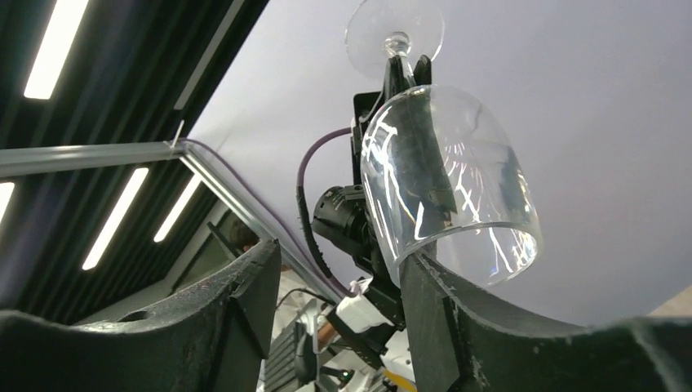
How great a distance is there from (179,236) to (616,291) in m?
4.121

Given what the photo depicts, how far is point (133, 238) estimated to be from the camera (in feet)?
10.919

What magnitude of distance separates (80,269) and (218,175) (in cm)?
299.9

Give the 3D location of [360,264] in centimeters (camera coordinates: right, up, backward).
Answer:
(1.5, -6.9, -37.2)

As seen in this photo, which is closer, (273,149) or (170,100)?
(273,149)

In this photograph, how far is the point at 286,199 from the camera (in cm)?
82.9

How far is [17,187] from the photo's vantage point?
79.93 inches

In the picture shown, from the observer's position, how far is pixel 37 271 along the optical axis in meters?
2.646

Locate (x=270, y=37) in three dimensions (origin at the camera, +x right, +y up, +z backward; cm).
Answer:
(-16.5, 34.8, -76.3)

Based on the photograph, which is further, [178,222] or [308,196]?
[178,222]

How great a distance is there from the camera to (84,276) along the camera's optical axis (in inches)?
123.76

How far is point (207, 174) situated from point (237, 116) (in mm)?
160

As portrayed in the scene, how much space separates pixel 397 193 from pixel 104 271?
13.153 ft

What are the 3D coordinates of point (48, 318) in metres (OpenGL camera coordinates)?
(-2.684, -1.079, -3.143)

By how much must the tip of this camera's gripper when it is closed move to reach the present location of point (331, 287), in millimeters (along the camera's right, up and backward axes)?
(-30, -184, -664)

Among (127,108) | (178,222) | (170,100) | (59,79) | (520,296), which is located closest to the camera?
(520,296)

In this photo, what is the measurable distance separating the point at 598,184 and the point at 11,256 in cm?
325.5

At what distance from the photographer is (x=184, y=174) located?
3221mm

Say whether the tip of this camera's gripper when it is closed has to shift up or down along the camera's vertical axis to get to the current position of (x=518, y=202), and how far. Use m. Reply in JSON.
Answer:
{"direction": "up", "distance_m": 0.019}

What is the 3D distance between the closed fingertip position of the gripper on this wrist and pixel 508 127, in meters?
0.605

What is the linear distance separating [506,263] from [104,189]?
3.045 metres

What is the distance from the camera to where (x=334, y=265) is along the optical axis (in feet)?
2.640

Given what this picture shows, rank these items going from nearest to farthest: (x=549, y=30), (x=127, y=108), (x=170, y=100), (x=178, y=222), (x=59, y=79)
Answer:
1. (x=549, y=30)
2. (x=59, y=79)
3. (x=127, y=108)
4. (x=170, y=100)
5. (x=178, y=222)

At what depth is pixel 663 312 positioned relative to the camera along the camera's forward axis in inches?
21.98

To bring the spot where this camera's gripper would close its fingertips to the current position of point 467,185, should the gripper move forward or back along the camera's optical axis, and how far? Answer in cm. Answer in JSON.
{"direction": "back", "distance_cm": 1.9}

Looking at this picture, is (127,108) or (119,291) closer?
(127,108)

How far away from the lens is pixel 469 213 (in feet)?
0.406
